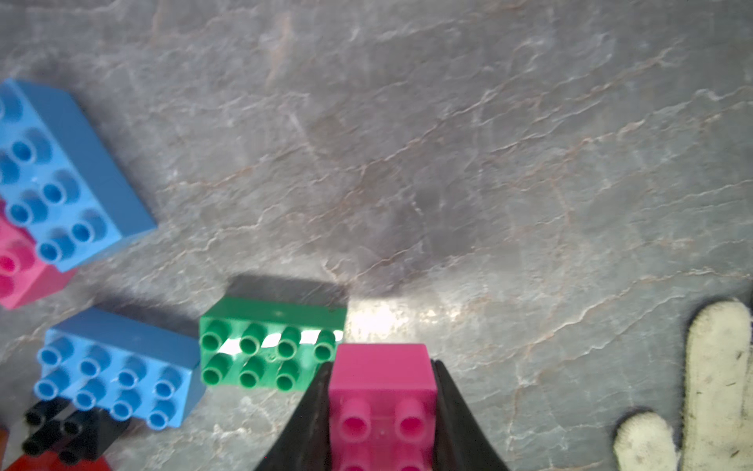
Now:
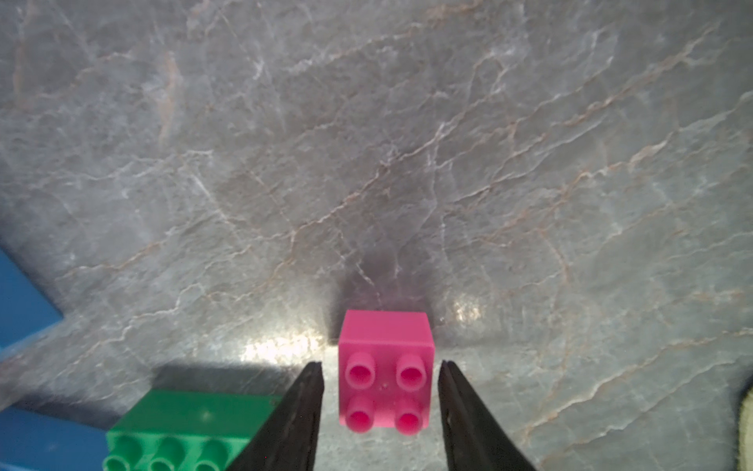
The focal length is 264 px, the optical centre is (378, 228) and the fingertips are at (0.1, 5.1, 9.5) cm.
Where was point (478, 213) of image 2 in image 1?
[507, 163]
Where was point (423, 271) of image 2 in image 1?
[462, 207]
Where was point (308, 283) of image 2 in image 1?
[370, 210]
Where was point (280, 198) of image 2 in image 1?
[357, 137]
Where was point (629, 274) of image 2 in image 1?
[613, 220]
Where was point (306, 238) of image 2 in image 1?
[373, 172]
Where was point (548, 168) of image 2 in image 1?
[561, 133]
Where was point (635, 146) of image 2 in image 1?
[623, 121]
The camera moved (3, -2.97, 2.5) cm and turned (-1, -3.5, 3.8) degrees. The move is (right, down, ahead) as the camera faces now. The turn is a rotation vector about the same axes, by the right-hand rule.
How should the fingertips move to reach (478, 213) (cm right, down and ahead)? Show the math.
Same point in image 1: (507, 163)
Lens distortion: small
Corrected for the turn = (507, 163) rotated by (1, 3.5, -3.8) degrees = (523, 147)
Disparity in y = 147 - 213 = -66 px
Pixels from centre = 147 - 228 = -81 px
Depth = (focal length * move down - pixels from centre * move ahead) / disparity = (264 * (-2.97) - (-81) * 2.5) / (-66) = (-784.08 - (-202.5)) / (-66) = -581.58 / (-66) = 8.8 cm
Right of the camera = (x - centre x) * depth / focal length = (478 - 378) * 8.8 / 264 = 3.3 cm
Down from the camera = (y - centre y) * depth / focal length = (213 - 228) * 8.8 / 264 = -0.5 cm
From the fingertips = (right, down, depth) - fingertips = (3.3, -0.5, 8.8) - (0.1, 5.1, 9.5) = (3.2, -5.6, -0.7) cm
Between the fingers? no
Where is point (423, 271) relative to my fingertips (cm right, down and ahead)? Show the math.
Same point in image 1: (462, 207)
Lens distortion: small
Corrected for the turn = (462, 207) rotated by (1, 3.5, -3.8) degrees = (479, 196)
Disparity in y = 196 - 271 = -75 px
Pixels from centre = 196 - 228 = -32 px
Depth = (focal length * move down - pixels from centre * move ahead) / disparity = (264 * (-2.97) - (-32) * 2.5) / (-75) = (-784.08 - (-80)) / (-75) = -704.08 / (-75) = 9.4 cm
Right of the camera = (x - centre x) * depth / focal length = (423 - 378) * 9.4 / 264 = 1.6 cm
Down from the camera = (y - centre y) * depth / focal length = (271 - 228) * 9.4 / 264 = 1.5 cm
From the fingertips = (right, down, depth) - fingertips = (1.6, 1.5, 9.4) - (0.1, 5.1, 9.5) = (1.5, -3.6, -0.1) cm
Between the fingers? no
